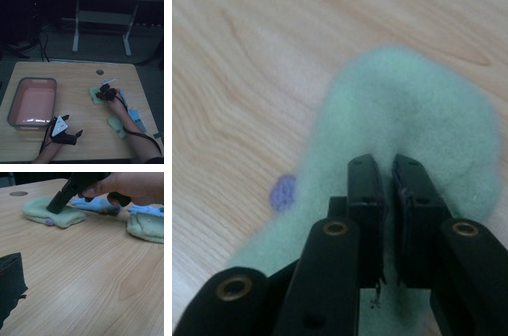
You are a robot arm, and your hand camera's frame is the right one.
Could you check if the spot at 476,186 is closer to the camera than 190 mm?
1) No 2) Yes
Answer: 2
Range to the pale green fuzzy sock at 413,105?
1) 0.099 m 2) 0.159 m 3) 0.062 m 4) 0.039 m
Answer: 1
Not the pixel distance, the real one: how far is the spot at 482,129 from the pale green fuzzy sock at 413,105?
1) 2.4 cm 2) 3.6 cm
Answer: 1
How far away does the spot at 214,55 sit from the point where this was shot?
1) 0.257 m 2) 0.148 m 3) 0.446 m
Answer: 2
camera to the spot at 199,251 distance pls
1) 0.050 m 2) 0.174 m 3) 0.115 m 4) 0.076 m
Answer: 3
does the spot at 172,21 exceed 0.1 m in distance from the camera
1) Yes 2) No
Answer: 1
